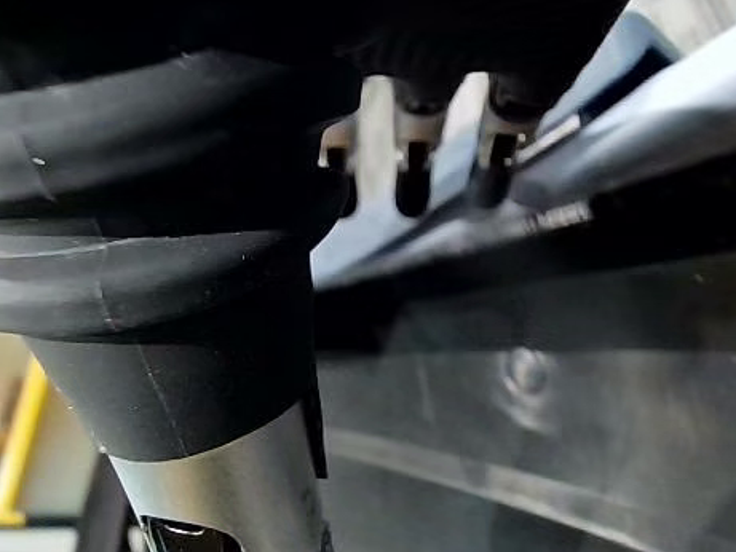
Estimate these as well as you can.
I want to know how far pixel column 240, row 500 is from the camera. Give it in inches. Estimated at 3 inches.
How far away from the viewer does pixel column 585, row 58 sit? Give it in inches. About 4 inches.
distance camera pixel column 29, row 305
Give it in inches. Estimated at 2 inches.
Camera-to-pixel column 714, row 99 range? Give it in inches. Roughly 4 inches.
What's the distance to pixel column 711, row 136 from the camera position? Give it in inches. Pixel column 711, row 136 sits about 4 inches away.
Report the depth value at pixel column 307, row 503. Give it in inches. Around 4 inches.
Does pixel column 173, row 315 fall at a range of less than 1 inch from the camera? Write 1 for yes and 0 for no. 0
